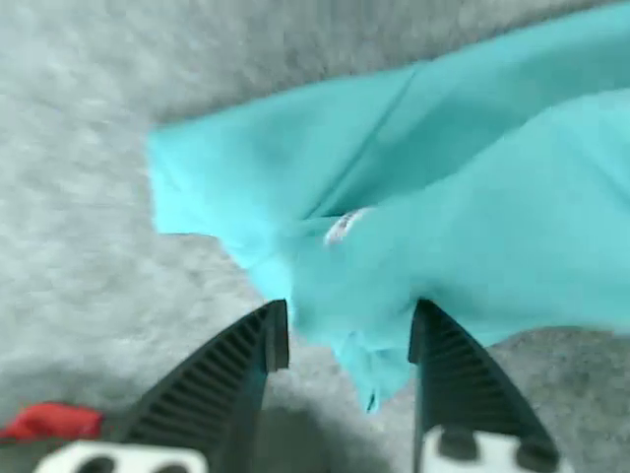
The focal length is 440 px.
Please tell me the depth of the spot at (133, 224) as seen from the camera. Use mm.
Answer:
Approximately 172mm.
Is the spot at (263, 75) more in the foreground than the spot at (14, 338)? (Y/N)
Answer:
Y.
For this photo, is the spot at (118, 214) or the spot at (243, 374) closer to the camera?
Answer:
The spot at (243, 374).
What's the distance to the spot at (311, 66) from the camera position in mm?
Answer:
Approximately 151mm.
